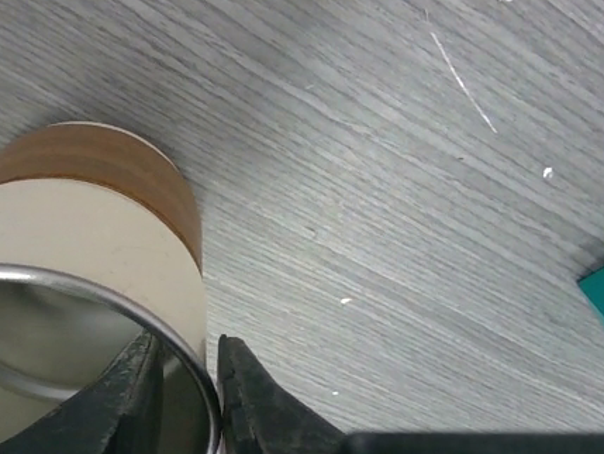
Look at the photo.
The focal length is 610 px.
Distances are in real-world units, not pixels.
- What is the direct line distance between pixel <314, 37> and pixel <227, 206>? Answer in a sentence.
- The real-world distance between pixel <314, 37> and pixel <227, 206> is approximately 5.5 cm.
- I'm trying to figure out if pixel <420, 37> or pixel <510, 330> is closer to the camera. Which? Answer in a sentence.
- When pixel <420, 37> and pixel <510, 330> are compared by distance to the camera, the closer is pixel <420, 37>.
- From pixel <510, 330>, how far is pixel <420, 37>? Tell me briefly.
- Straight-line distance, pixel <510, 330> to pixel <420, 37>: 11.4 cm.
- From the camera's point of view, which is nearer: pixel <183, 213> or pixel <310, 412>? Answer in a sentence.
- Comparing pixel <183, 213> with pixel <310, 412>, the nearer to the camera is pixel <310, 412>.
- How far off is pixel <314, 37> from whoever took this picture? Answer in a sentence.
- Pixel <314, 37> is at a depth of 16.7 cm.
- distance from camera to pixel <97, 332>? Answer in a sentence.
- Pixel <97, 332> lies at roughly 17.1 cm from the camera.
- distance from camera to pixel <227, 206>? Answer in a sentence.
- Pixel <227, 206> sits 18.9 cm from the camera.
